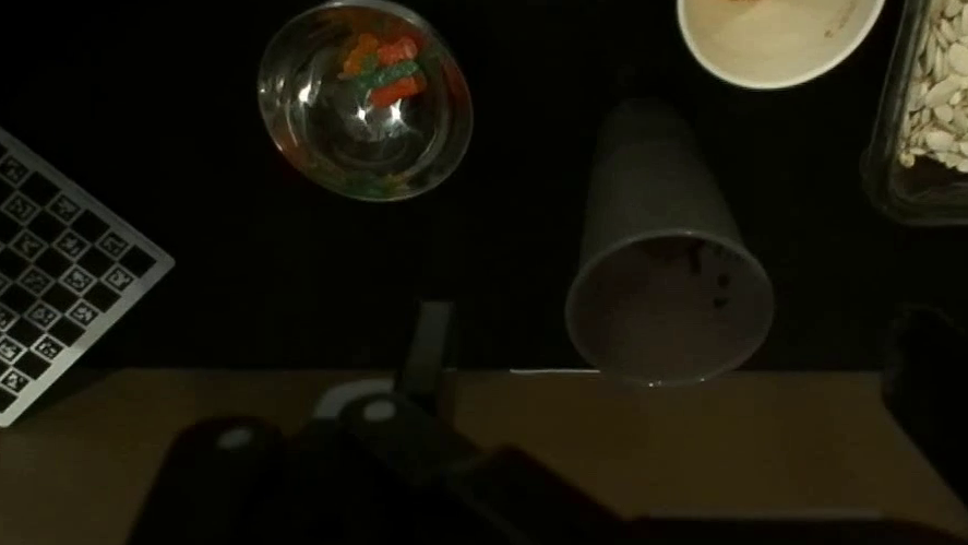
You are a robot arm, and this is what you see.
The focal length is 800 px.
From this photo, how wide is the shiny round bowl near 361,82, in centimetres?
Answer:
Something like 11.6 cm.
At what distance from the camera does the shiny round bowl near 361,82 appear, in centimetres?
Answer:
Around 48.3 cm.
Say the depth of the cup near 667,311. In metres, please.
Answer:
About 0.427 m from the camera.
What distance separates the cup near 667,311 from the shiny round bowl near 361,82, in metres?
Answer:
Around 0.227 m, point to point.
